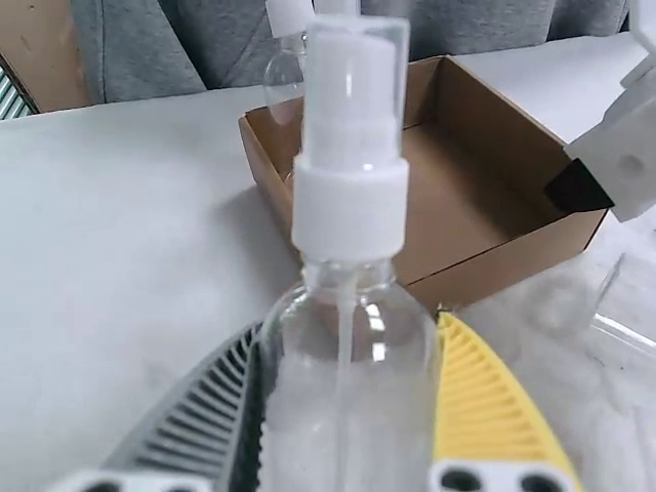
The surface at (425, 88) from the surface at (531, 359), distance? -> 242mm
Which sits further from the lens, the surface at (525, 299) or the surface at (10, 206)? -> the surface at (10, 206)
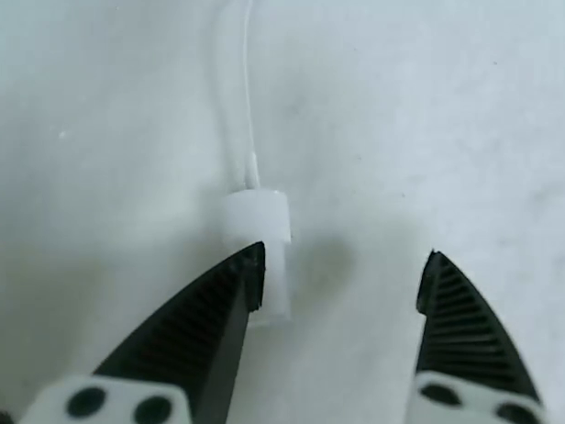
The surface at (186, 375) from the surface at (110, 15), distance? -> 170mm
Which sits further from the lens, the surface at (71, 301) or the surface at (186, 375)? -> the surface at (71, 301)
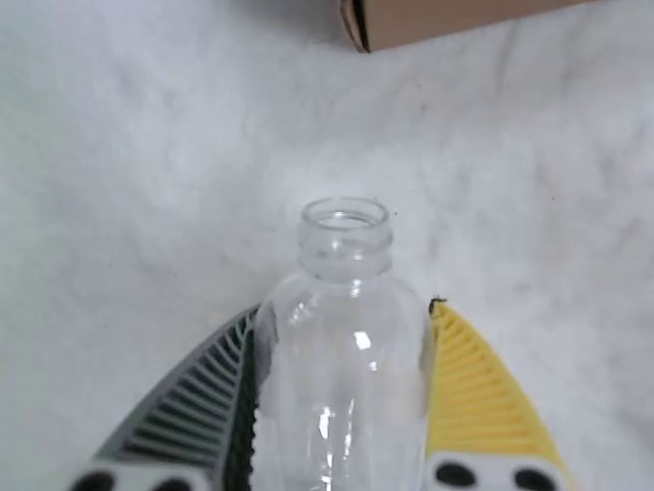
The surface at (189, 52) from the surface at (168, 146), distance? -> 31mm
